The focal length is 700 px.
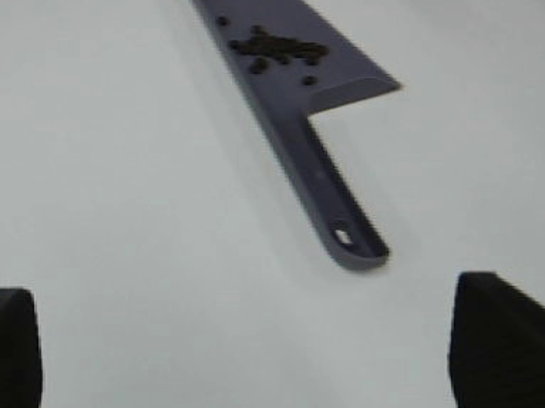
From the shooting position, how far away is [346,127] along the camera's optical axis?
1.563ft

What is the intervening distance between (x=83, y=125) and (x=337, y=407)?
25.3 centimetres

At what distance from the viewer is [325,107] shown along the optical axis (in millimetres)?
484

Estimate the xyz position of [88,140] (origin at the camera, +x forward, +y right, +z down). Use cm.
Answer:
(47.1, -12.5, -4.3)

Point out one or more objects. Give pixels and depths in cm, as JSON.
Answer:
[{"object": "beans", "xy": [278, 49], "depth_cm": 51.2}]

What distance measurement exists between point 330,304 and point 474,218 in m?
0.107

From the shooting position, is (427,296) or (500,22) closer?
(427,296)

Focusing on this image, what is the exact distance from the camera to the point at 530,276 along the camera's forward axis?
0.409 meters

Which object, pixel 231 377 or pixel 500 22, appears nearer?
pixel 231 377

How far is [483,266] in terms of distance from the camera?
1.354 feet

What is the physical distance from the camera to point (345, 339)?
386 millimetres

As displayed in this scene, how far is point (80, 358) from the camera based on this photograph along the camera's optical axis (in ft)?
1.245

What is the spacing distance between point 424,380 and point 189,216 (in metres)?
0.163

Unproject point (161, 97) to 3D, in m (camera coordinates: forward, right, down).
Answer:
(0.494, -0.079, -0.076)

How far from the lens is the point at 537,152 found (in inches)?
18.22

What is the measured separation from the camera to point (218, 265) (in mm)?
413

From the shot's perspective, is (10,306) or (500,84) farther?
(500,84)

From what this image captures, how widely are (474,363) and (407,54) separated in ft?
1.417
